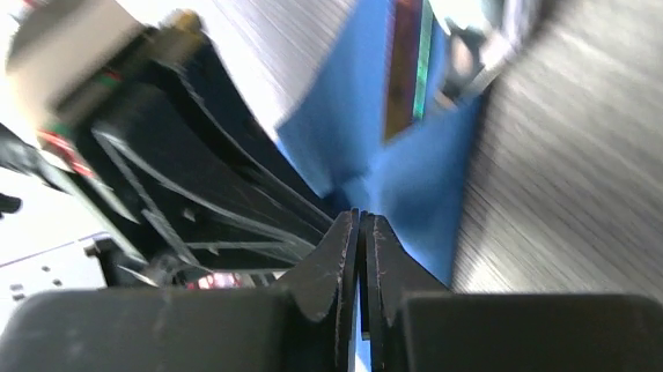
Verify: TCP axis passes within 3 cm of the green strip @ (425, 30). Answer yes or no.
No
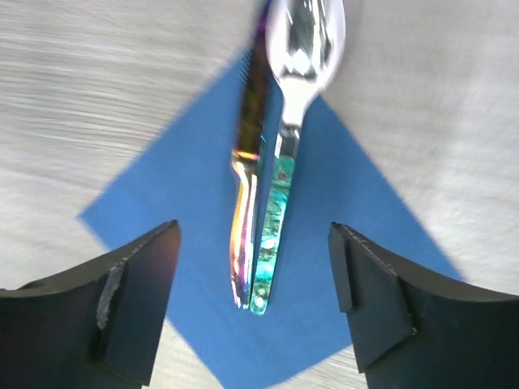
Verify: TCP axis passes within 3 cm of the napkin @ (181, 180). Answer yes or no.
No
